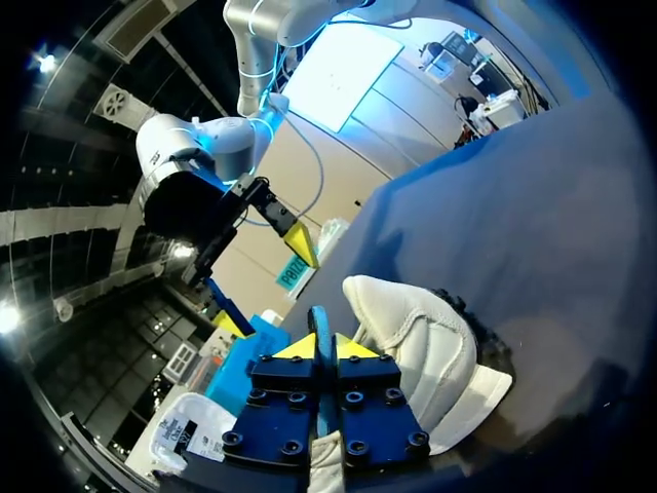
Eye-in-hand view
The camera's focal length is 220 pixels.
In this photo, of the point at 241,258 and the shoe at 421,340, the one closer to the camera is the shoe at 421,340.
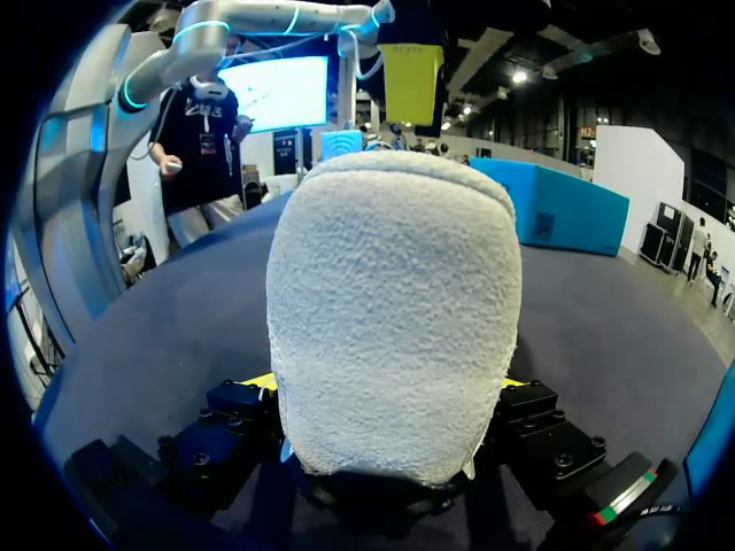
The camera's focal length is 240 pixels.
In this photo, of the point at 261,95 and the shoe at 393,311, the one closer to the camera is the shoe at 393,311.
